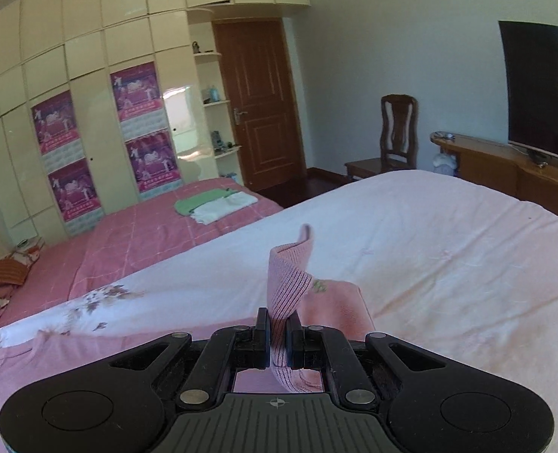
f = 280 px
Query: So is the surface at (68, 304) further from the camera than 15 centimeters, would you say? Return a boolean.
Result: true
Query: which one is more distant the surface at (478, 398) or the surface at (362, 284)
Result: the surface at (362, 284)
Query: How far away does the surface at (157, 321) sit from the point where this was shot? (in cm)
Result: ~29.9 centimeters
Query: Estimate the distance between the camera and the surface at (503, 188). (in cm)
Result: ~109.9 centimeters
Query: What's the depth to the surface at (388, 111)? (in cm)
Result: ~202.1 centimeters
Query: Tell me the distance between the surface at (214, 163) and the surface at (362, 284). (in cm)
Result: ~232.7 centimeters
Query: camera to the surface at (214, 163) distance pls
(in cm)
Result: ~243.9 centimeters
